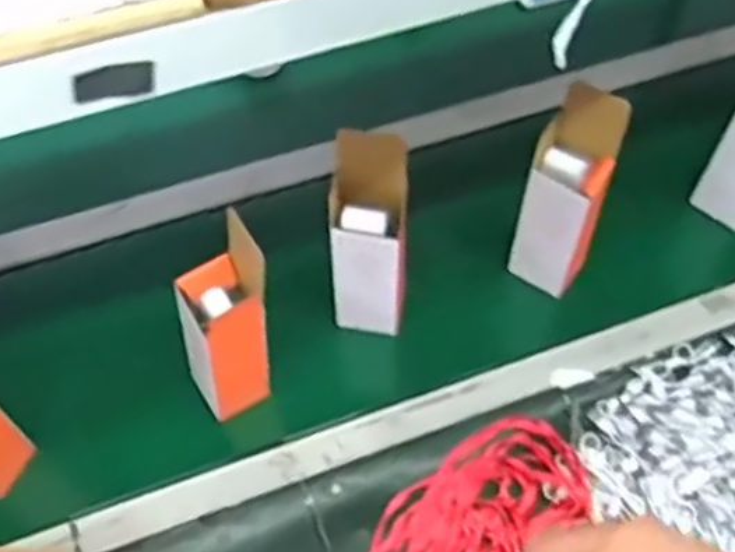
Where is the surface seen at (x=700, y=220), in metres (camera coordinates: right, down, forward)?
(0.388, -0.066, 1.016)

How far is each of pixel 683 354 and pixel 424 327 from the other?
11.17 inches

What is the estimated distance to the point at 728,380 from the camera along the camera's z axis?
87.0 centimetres

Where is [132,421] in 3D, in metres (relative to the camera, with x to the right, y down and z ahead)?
(-0.329, 0.202, 1.238)

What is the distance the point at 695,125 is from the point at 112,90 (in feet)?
2.41

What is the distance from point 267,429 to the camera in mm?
922

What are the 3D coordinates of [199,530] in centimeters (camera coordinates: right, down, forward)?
(-15.5, 23.4, 82.1)

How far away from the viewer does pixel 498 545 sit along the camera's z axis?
79.5 centimetres

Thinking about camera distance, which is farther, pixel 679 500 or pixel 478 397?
pixel 478 397

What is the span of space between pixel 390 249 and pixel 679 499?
34.1 centimetres

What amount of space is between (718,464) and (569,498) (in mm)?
137

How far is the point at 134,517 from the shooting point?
32.99 inches

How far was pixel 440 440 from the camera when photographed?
0.87 metres

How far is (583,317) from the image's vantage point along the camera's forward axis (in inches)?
41.80

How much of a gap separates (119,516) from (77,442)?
0.42m

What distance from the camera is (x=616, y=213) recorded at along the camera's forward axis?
103.2 cm

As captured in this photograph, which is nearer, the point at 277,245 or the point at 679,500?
the point at 679,500

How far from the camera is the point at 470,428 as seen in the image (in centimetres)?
86.9

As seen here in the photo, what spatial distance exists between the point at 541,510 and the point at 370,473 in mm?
163

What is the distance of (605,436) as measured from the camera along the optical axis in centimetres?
85.2

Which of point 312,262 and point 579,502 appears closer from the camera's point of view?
point 579,502
